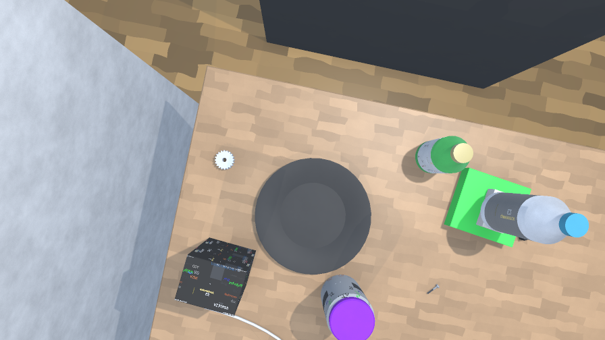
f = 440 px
* **sensor-to-spot at pixel x=349, y=173 distance (cm):** 78.6
* **closer: the plate seen at x=312, y=216 or the bottle seen at x=443, y=155:** bottle
* **distance from camera to the box seen at x=215, y=276 (cm):** 62.3
